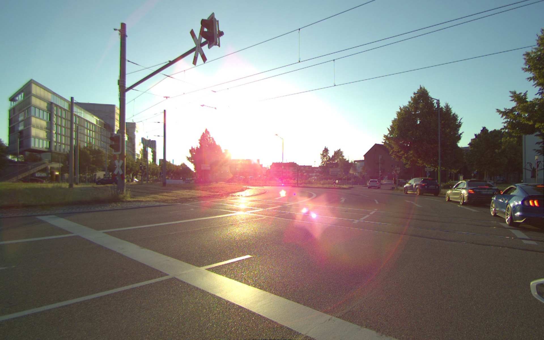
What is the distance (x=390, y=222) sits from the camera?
869 cm

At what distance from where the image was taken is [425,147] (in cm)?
3122

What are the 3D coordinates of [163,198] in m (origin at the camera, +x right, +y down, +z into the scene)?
(-5.83, 1.35, 14.67)

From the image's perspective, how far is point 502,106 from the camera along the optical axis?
19.3 metres

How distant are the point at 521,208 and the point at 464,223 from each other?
57.7 inches

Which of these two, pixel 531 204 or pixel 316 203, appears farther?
pixel 316 203

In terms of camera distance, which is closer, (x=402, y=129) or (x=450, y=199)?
(x=450, y=199)

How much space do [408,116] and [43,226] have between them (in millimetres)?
35440

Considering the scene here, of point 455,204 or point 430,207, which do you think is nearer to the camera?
point 430,207

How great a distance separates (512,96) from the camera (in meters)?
18.2

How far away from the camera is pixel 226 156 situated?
261 feet

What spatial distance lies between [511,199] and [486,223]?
3.23ft

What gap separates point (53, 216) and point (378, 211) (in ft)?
37.2

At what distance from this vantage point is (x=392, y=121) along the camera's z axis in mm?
34304

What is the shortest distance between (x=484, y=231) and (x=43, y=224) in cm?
1197

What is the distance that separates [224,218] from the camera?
8.80m

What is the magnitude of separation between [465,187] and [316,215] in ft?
34.2

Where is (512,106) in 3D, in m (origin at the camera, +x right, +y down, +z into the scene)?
(13.32, -3.48, 15.57)

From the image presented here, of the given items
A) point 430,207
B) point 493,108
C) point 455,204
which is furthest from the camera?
point 493,108

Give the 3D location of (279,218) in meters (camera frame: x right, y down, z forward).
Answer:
(0.18, 1.43, 8.91)

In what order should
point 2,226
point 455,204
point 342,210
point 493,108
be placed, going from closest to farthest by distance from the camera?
1. point 2,226
2. point 342,210
3. point 455,204
4. point 493,108

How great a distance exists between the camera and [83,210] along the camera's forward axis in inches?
407

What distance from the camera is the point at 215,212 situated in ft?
33.6
